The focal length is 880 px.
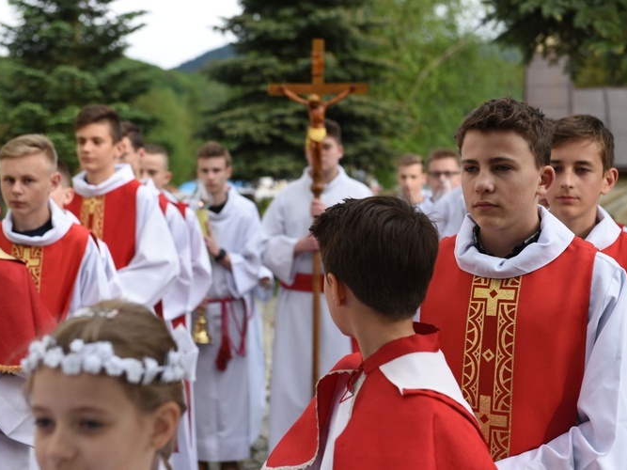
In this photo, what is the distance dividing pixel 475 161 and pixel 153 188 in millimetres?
4206

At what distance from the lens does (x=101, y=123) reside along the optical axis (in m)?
6.16

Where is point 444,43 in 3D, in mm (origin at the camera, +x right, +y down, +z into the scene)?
(4803, -7032, 32242)

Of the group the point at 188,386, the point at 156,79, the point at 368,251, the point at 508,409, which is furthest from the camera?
the point at 156,79

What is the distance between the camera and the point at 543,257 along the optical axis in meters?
3.02

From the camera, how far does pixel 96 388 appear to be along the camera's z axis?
2.14 meters

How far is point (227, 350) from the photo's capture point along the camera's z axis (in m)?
7.66

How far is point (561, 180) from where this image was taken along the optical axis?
12.6 feet

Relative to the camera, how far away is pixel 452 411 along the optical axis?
2375 mm

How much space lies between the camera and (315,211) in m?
7.04

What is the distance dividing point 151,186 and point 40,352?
4927 millimetres

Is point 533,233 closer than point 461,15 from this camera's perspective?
Yes

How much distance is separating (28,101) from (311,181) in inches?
665

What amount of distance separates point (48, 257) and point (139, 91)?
18765 millimetres

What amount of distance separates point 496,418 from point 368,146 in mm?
17766

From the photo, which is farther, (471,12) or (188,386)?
(471,12)

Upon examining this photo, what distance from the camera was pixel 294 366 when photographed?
289 inches

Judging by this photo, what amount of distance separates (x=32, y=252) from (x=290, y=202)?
306 centimetres

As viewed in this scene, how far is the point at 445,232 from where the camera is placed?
6.67 m

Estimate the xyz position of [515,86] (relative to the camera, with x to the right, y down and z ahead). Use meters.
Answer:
(9.17, -6.76, 39.79)

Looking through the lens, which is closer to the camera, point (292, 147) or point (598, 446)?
point (598, 446)

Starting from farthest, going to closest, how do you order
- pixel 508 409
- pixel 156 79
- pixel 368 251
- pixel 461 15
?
pixel 461 15
pixel 156 79
pixel 508 409
pixel 368 251

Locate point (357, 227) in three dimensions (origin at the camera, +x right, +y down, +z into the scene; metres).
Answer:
(0.13, -0.02, 2.49)
